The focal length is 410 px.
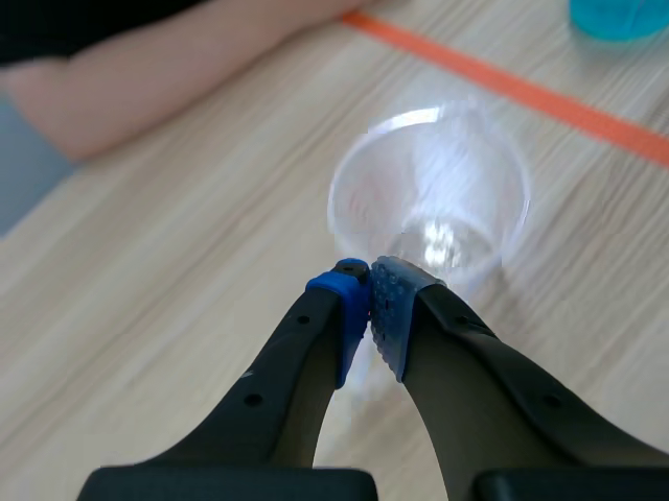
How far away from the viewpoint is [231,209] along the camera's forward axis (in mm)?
346

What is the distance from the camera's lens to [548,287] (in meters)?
0.242

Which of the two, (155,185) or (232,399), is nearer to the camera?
(232,399)

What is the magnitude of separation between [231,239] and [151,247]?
80 millimetres

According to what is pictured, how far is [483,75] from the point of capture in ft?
1.051

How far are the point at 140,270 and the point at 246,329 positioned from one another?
123 mm

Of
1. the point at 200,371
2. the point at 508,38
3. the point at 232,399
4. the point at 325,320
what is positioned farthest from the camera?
the point at 508,38

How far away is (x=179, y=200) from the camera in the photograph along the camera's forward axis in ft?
1.212

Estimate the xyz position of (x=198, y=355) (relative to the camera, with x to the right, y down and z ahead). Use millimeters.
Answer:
(-101, 70, 298)

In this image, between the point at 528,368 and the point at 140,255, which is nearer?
the point at 528,368

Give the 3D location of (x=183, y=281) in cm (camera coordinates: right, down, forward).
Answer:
(-12.4, 1.8, 33.0)

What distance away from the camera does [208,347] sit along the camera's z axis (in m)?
0.298

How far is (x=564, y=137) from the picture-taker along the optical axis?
278mm

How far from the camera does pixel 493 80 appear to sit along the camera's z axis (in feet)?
1.033

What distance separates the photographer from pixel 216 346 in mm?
296

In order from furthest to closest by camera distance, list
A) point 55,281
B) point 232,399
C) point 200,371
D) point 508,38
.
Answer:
point 55,281 → point 508,38 → point 200,371 → point 232,399

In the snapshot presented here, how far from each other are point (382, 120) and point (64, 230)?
12.79 inches

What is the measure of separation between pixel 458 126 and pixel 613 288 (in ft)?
0.423

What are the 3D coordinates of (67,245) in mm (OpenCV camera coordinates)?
(-259, -13, 391)

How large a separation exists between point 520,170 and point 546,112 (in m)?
0.056

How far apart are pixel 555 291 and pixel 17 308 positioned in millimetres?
447

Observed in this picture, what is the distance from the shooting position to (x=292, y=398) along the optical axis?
0.060 m

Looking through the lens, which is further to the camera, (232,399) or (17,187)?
(17,187)
